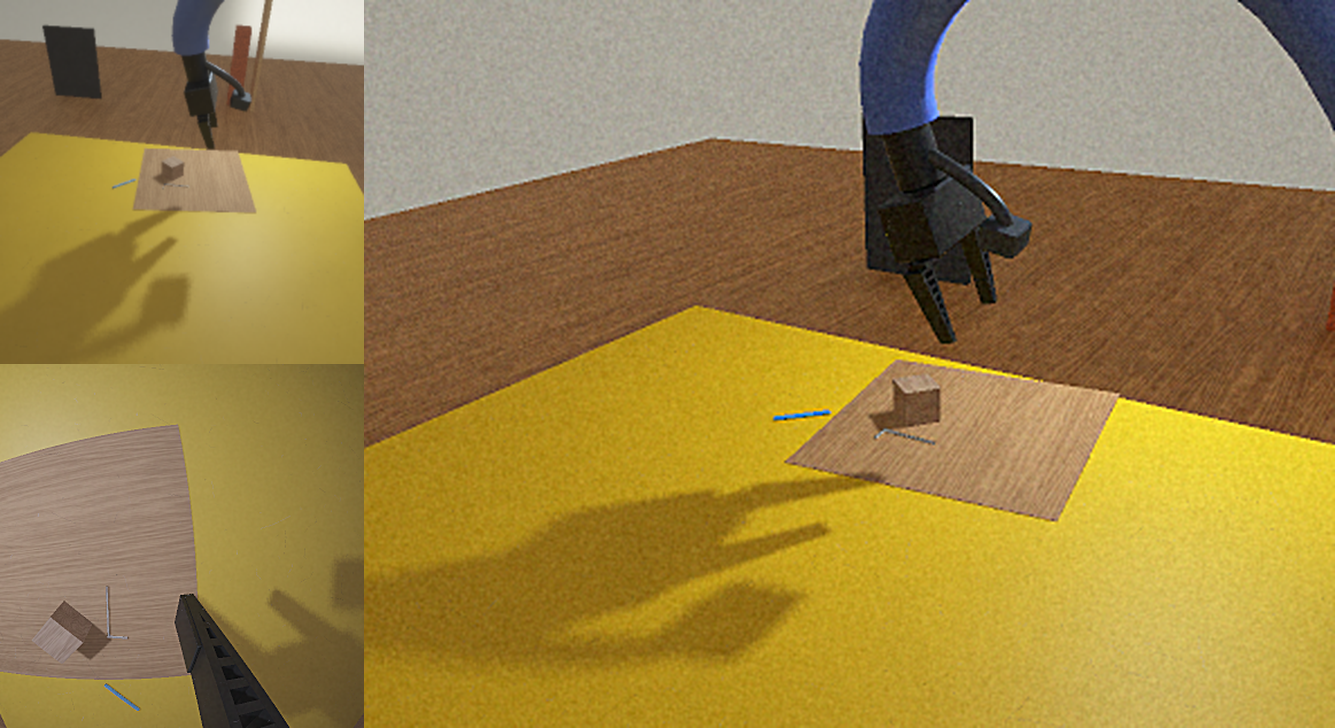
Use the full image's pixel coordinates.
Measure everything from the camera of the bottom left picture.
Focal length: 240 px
<question>Under 50 cm from the camera, the hex key at <108, 626>? (yes/no)</question>
<answer>yes</answer>
<question>What's the camera's distance to the block at <63, 633> (centimeters)?</question>
<answer>Estimated at 21.3 cm.</answer>
<question>Find the depth of point <6, 711>. (in centimeters)</question>
<answer>It's 27.9 cm away.</answer>
<question>What's the depth of point <221, 374> in this frame (centimeters)?</question>
<answer>Its depth is about 22.5 cm.</answer>
<question>Is point <18, 496> located more distant from the camera compared to point <108, 705>? (yes/no)</question>
<answer>no</answer>
